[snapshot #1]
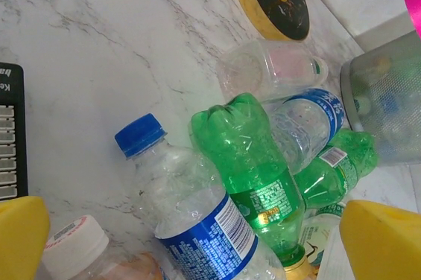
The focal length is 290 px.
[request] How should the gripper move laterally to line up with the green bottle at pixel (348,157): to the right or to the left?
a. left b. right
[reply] b
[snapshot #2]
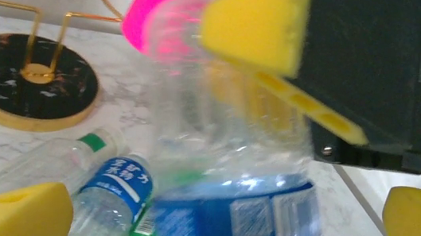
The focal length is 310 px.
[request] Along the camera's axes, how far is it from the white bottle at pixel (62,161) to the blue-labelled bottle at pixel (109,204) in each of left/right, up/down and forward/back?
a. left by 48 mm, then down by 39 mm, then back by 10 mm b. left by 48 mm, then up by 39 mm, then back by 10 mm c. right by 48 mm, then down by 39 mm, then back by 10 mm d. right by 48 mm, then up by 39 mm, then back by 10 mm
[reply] c
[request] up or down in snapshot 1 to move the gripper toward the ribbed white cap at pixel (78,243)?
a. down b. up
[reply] a
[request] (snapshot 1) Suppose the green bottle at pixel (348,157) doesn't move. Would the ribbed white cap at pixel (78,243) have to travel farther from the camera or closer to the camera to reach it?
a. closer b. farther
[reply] b
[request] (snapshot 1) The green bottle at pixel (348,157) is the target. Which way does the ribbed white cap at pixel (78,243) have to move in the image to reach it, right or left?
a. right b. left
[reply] a
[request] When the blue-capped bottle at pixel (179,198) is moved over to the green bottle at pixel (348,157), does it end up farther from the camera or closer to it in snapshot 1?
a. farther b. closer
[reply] a
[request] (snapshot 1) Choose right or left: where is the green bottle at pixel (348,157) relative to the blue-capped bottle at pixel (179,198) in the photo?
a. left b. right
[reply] b
